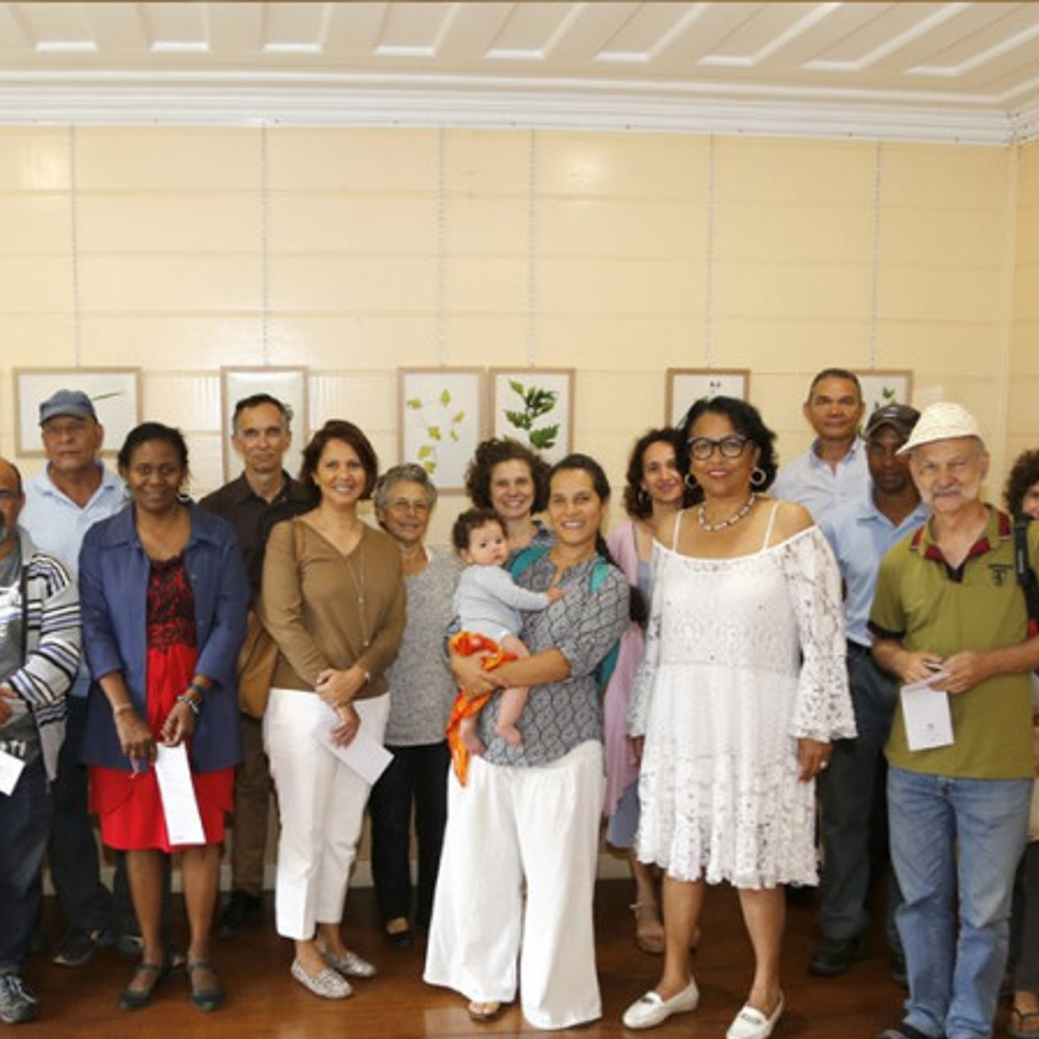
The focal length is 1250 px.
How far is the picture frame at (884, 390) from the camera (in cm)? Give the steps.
Edge pixels: (858, 381), (914, 381)
Physical size ≈ 23.5 cm
Apparent size = 914 - 858 = 56 px
Distance = focal length × physical size / apparent size = 1250 × 23.5 / 56 = 524.6 cm
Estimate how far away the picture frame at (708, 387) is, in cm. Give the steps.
Edge pixels: (664, 396), (749, 396)
Physical size ≈ 35.5 cm
Apparent size = 749 - 664 = 85 px
Distance = focal length × physical size / apparent size = 1250 × 35.5 / 85 = 522.1 cm
